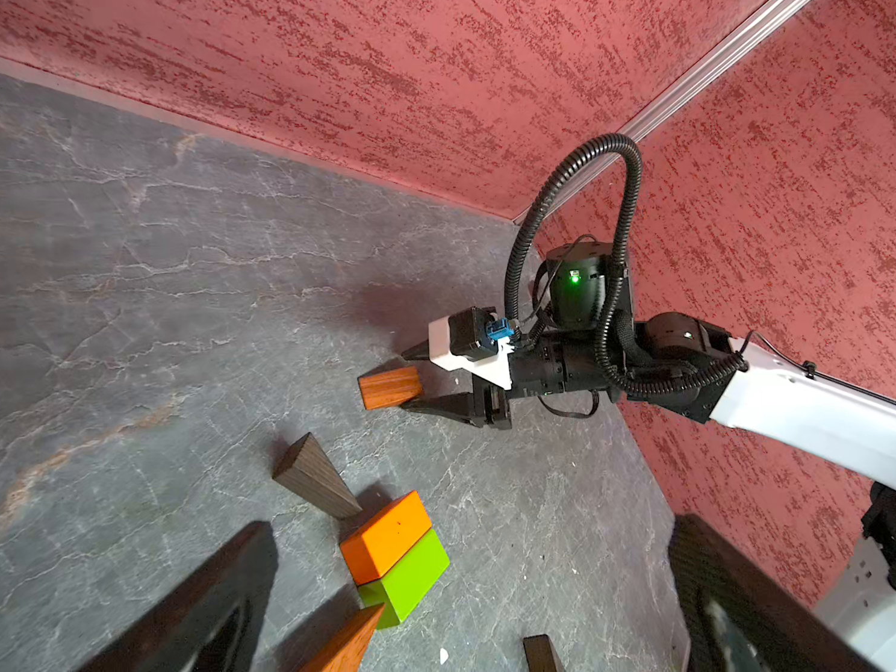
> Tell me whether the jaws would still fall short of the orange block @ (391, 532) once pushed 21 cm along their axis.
Nope.
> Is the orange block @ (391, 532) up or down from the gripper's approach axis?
Down.
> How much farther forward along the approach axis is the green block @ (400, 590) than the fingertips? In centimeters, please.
10.5 cm.
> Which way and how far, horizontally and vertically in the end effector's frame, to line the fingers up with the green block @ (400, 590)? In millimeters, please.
Left 51 mm, then down 201 mm.
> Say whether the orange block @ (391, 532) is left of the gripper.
Yep.
